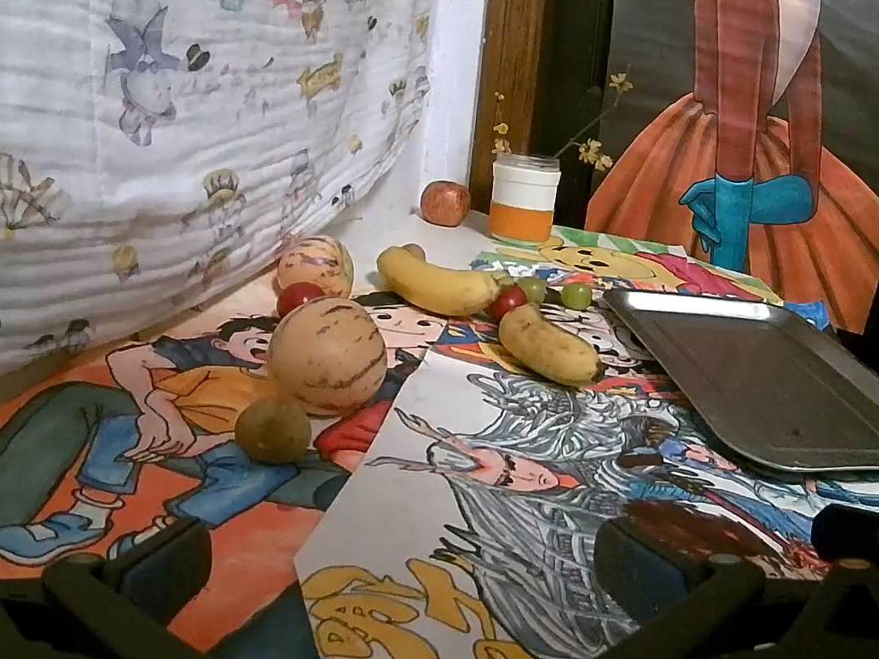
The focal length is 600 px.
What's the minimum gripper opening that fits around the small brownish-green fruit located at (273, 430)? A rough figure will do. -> About 3cm, judging by the image.
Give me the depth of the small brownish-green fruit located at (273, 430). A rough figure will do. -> 22cm.
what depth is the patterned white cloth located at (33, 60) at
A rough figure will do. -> The camera is 17cm from the patterned white cloth located at (33, 60).
